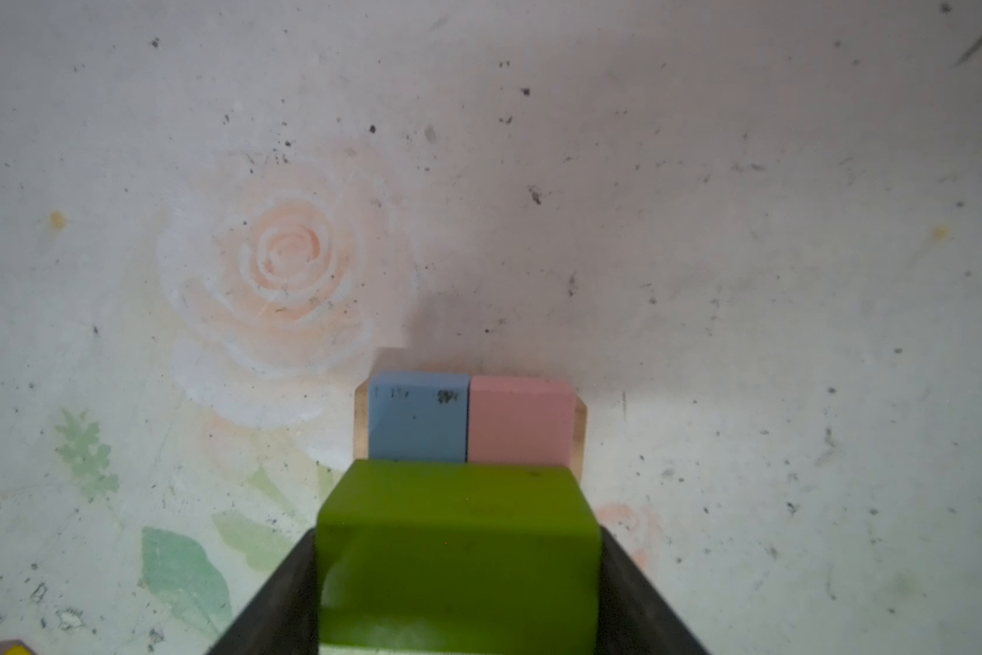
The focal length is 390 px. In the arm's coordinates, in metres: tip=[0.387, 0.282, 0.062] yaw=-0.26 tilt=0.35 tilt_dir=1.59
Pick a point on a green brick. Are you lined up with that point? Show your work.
Green brick: at (457, 554)
Where the gripper would land: (451, 550)
Error right in the image: about 0.002 m
Error up in the image: about 0.007 m
Image right, in the arm's axes = (cos(yaw), sin(yaw)) = (cos(-0.26), sin(-0.26)) = (0.966, -0.257)
Image up, in the arm's axes = (-sin(yaw), cos(yaw)) = (0.257, 0.966)
Move = error right * image right + error up * image up = 0.002 * (0.966, -0.257) + 0.007 * (0.257, 0.966) = (0.004, 0.006) m
New position = tip + move = (0.387, 0.282) + (0.004, 0.006) = (0.391, 0.288) m
Length of the move = sqrt(0.004^2 + 0.006^2) = 0.007 m
Lined up (within 0.02 m)? 0.007 < 0.02, so yes
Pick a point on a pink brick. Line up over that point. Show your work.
Pink brick: at (519, 410)
Where the gripper would land: (451, 550)
Error right in the image: about 0.017 m
Error up in the image: about 0.025 m
Image right, in the arm's axes = (cos(yaw), sin(yaw)) = (cos(-0.26), sin(-0.26)) = (0.966, -0.257)
Image up, in the arm's axes = (-sin(yaw), cos(yaw)) = (0.257, 0.966)
Move = error right * image right + error up * image up = 0.017 * (0.966, -0.257) + 0.025 * (0.257, 0.966) = (0.023, 0.020) m
New position = tip + move = (0.387, 0.282) + (0.023, 0.020) = (0.410, 0.302) m
Length of the move = sqrt(0.023^2 + 0.020^2) = 0.030 m
Already lined up (within 0.02 m)? 0.030 >= 0.02, so no
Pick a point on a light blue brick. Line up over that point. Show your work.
Light blue brick: at (418, 402)
Where the gripper would land: (451, 550)
Error right in the image: about -0.011 m
Error up in the image: about 0.027 m
Image right, in the arm's axes = (cos(yaw), sin(yaw)) = (cos(-0.26), sin(-0.26)) = (0.966, -0.257)
Image up, in the arm's axes = (-sin(yaw), cos(yaw)) = (0.257, 0.966)
Move = error right * image right + error up * image up = -0.011 * (0.966, -0.257) + 0.027 * (0.257, 0.966) = (-0.004, 0.029) m
New position = tip + move = (0.387, 0.282) + (-0.004, 0.029) = (0.383, 0.311) m
Length of the move = sqrt((-0.004)^2 + 0.029^2) = 0.029 m
Already lined up (within 0.02 m)? 0.029 >= 0.02, so no
